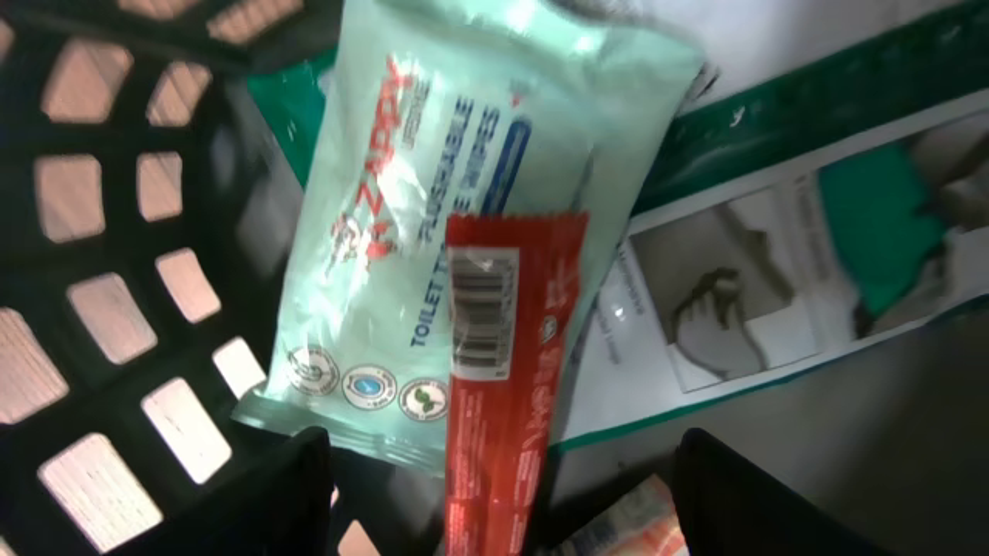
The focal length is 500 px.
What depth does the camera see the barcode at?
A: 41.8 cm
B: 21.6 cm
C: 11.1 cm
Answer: C
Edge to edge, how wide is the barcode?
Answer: 1.4 cm
